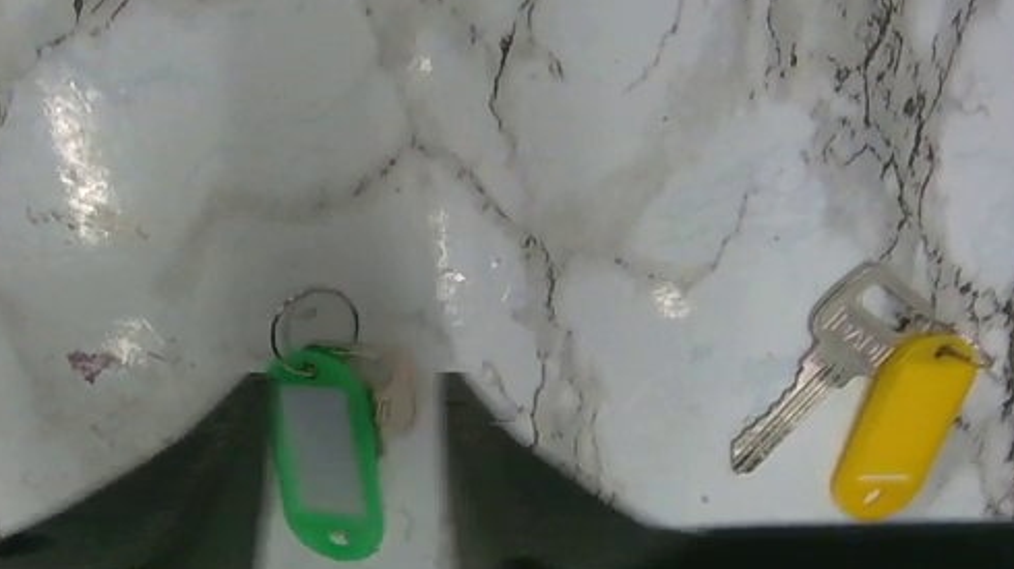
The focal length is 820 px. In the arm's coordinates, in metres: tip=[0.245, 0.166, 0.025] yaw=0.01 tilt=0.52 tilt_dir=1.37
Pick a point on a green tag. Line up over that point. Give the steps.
Green tag: pixel (325, 435)
Where the gripper would land: (351, 374)
Offset right in the image ≈ -0.006 m
Offset up in the image ≈ -0.014 m
Image right, in the arm's axes = (cos(yaw), sin(yaw)) = (cos(0.01), sin(0.01)) = (1.000, 0.010)
Image up, in the arm's axes = (-sin(yaw), cos(yaw)) = (-0.010, 1.000)
Move = offset right * image right + offset up * image up = -0.006 * (1.000, 0.010) + (-0.014) * (-0.010, 1.000) = (-0.006, -0.014) m
New position = tip + move = (0.245, 0.166) + (-0.006, -0.014) = (0.239, 0.152) m
Length of the move = sqrt((-0.006)^2 + (-0.014)^2) = 0.015 m
Lined up to begin with (within 0.02 m)? 0.015 < 0.02, so yes
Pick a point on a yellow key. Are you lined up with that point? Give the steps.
Yellow key: pixel (923, 383)
Where the gripper would land: (351, 374)
Offset right in the image ≈ 0.122 m
Offset up in the image ≈ -0.011 m
Image right, in the arm's axes = (cos(yaw), sin(yaw)) = (cos(0.01), sin(0.01)) = (1.000, 0.010)
Image up, in the arm's axes = (-sin(yaw), cos(yaw)) = (-0.010, 1.000)
Move = offset right * image right + offset up * image up = 0.122 * (1.000, 0.010) + (-0.011) * (-0.010, 1.000) = (0.122, -0.010) m
New position = tip + move = (0.245, 0.166) + (0.122, -0.010) = (0.367, 0.156) m
Length of the move = sqrt(0.122^2 + (-0.010)^2) = 0.122 m
Lined up (within 0.02 m)? 0.122 >= 0.02, so no
